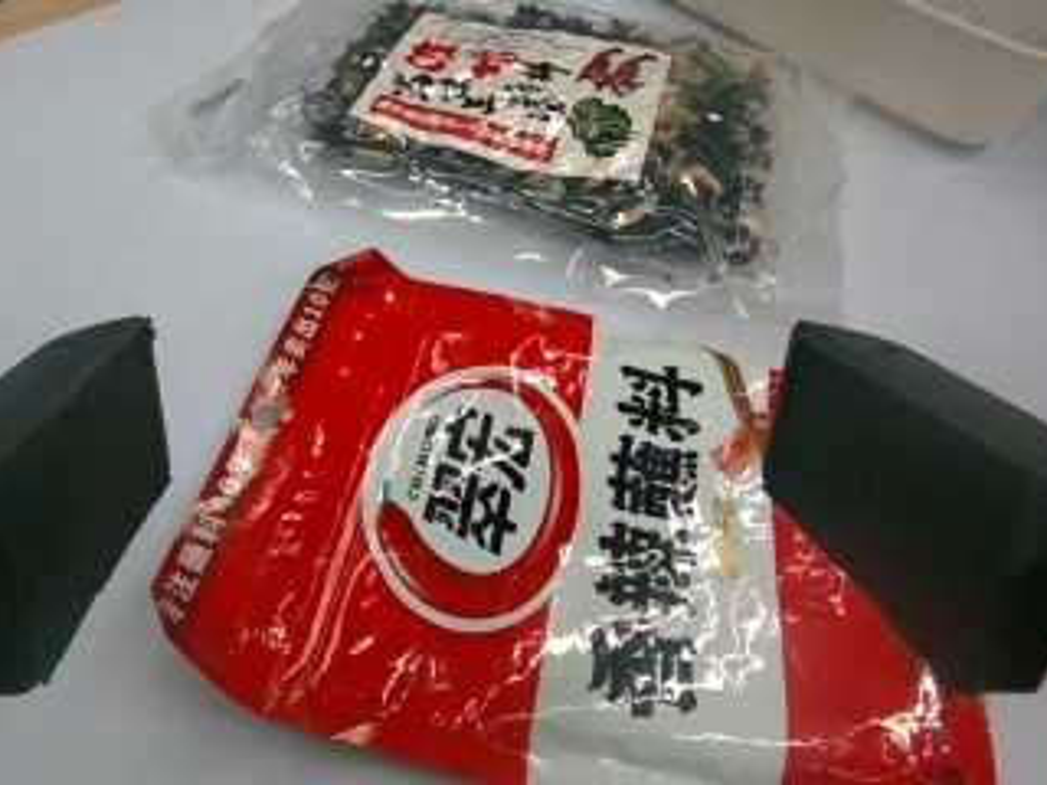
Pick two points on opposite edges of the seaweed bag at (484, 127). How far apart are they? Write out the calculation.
True span ≈ 27.7 cm
Edge pixels: (214, 74), (837, 198)
Span in pixels = √((837 − 214)² + (198 − 74)²) = 635 px
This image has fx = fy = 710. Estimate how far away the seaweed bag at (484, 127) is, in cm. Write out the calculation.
Depth = focal length × true span / span in pixels = 710 × 27.7 / 635 = 31.0 cm
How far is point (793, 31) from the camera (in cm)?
35.6
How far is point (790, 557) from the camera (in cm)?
19.4
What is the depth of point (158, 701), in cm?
17.7
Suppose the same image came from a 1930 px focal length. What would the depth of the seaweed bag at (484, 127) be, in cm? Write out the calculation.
Depth = focal length × true span / span in pixels = 1930 × 27.7 / 635 = 84.2 cm
